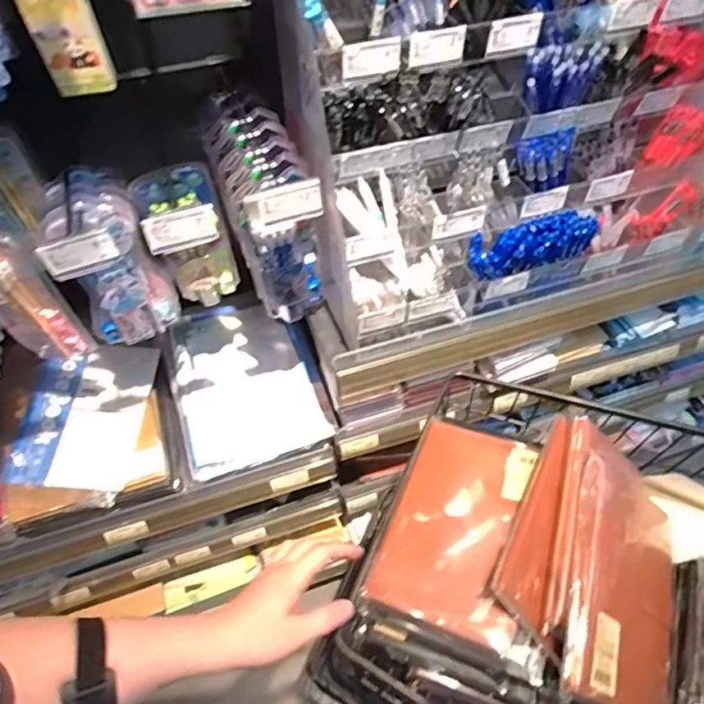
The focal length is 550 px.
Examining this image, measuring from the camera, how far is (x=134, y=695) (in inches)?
16.46

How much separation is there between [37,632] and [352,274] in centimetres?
48.1

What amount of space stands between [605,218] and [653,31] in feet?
0.779

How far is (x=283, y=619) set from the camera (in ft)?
1.481

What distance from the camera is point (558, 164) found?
2.342 ft

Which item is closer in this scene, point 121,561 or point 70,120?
point 70,120

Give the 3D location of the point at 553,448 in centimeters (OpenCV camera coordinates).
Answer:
(21.1, 10.1, 57.7)

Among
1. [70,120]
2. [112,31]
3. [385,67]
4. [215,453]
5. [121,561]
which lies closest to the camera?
[385,67]

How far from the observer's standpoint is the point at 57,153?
0.826 metres

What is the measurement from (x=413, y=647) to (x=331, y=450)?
1.398ft

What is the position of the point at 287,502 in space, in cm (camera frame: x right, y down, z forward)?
(-13.1, 30.5, 111.6)

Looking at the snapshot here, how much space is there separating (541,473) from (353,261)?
0.337 metres

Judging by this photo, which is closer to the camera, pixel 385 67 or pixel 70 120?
pixel 385 67

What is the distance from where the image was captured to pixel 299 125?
0.697 metres

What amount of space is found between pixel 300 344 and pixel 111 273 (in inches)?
17.15

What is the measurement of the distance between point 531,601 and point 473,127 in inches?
20.96

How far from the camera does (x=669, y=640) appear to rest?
1.847 feet

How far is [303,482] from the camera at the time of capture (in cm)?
99.2

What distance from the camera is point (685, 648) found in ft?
1.775

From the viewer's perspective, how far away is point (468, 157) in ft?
2.292

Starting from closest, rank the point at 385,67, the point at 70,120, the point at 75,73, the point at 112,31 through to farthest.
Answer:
1. the point at 75,73
2. the point at 385,67
3. the point at 112,31
4. the point at 70,120

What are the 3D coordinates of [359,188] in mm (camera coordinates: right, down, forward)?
(10, -205, 688)

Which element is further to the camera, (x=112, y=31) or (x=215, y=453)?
(x=215, y=453)
